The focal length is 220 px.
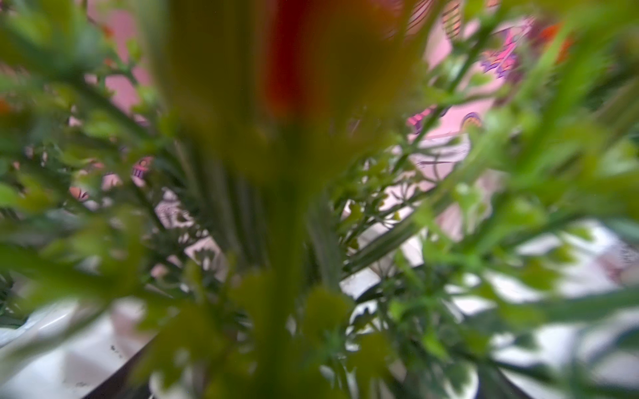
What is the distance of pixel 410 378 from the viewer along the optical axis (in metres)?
0.065

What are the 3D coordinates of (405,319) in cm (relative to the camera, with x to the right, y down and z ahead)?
(3.4, 4.1, 7.9)

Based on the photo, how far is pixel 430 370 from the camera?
0.220 ft

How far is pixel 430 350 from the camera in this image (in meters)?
0.070

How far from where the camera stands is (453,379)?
0.063 metres

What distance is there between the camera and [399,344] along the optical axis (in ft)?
0.255

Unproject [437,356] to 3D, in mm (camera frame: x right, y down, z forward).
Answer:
(39, 46, 68)

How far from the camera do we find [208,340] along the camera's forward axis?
2.39 inches

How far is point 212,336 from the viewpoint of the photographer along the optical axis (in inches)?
2.42

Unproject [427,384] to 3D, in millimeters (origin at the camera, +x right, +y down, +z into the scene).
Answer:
(35, 51, 65)

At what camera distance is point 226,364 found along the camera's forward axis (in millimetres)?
59

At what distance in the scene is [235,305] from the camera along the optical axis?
63 millimetres
